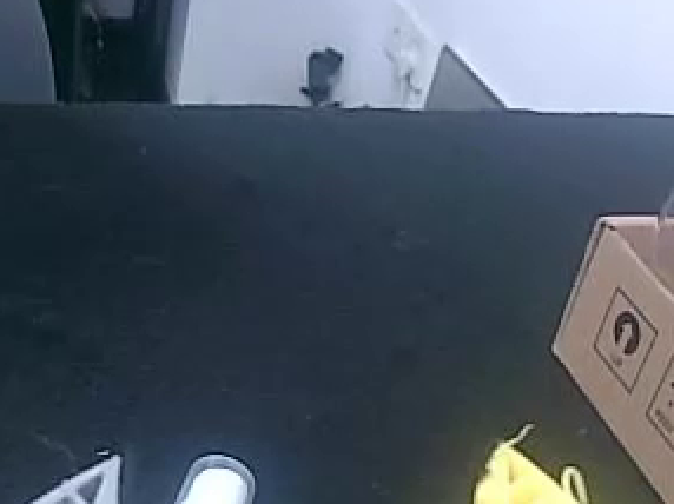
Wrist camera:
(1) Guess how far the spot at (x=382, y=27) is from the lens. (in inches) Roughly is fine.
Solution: ~73 in
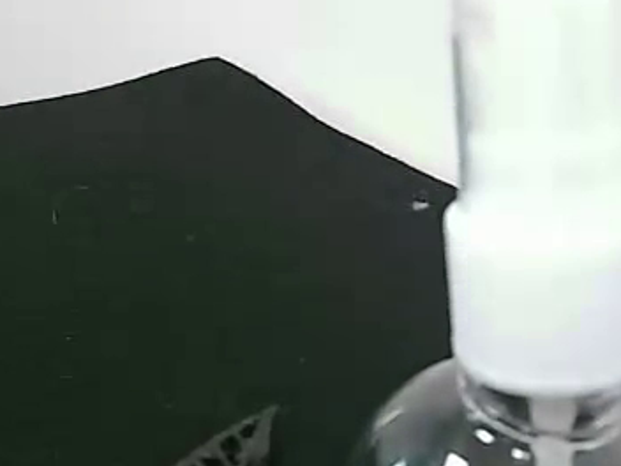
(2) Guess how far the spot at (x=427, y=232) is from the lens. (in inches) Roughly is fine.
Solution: ~13 in
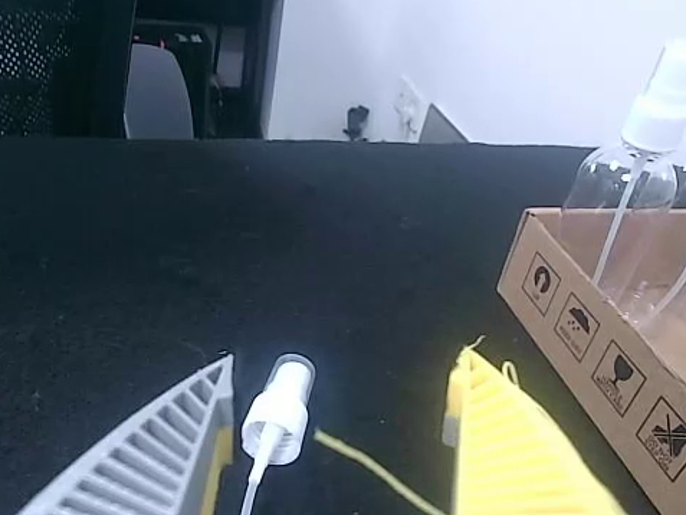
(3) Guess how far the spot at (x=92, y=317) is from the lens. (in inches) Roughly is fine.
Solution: ~12 in
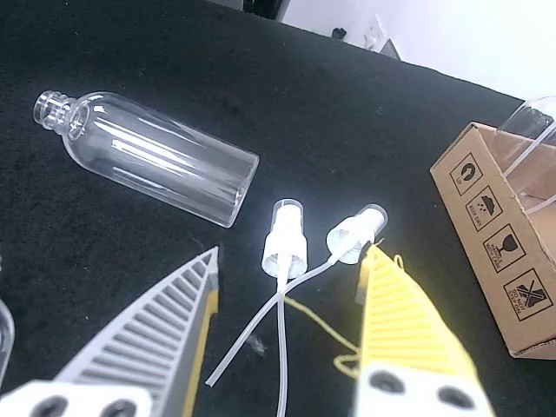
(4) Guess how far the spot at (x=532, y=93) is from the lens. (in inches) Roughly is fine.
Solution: ~33 in
